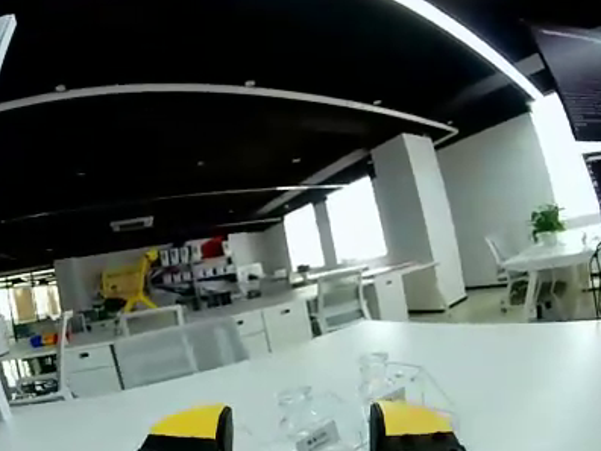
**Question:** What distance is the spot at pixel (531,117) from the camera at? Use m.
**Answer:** 3.63

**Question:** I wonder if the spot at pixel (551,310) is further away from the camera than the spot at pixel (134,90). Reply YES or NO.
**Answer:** NO

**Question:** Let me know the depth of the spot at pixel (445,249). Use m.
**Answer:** 4.07

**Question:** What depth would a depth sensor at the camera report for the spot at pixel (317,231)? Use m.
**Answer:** 5.48

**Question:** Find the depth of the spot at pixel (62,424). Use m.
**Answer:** 0.51

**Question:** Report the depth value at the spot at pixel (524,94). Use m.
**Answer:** 3.58

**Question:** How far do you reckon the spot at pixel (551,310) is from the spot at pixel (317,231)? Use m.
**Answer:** 4.03

